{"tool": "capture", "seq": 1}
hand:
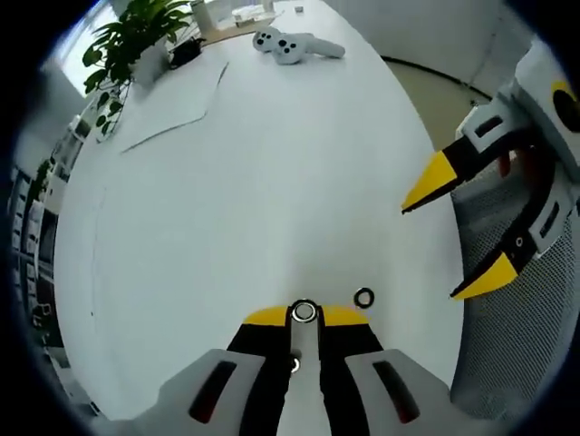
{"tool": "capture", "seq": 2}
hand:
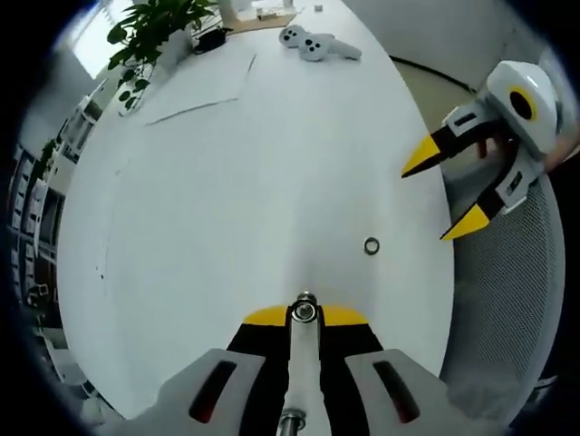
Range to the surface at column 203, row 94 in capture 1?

The camera is 0.260 meters from the surface at column 203, row 94 in capture 1.

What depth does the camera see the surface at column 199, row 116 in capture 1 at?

0.241 meters from the camera.

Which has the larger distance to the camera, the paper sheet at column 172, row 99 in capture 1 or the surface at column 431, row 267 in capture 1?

That would be the paper sheet at column 172, row 99 in capture 1.

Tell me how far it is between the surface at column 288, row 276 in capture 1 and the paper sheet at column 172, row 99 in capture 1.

It comes to 0.415 meters.

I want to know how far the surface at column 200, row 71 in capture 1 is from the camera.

About 0.300 meters.

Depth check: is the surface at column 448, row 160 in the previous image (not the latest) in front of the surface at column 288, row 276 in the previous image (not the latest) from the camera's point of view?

yes

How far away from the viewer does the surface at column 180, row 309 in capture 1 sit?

0.164 meters.

